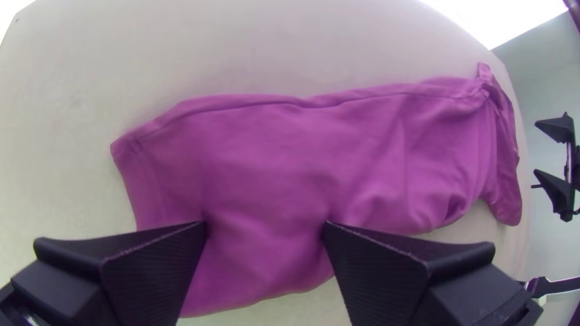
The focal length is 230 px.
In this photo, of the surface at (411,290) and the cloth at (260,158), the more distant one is the cloth at (260,158).
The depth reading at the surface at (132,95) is 12.6 cm.
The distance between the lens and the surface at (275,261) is 11.3 cm.
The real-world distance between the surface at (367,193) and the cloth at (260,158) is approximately 7.2 cm.
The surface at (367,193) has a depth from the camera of 14.0 cm.
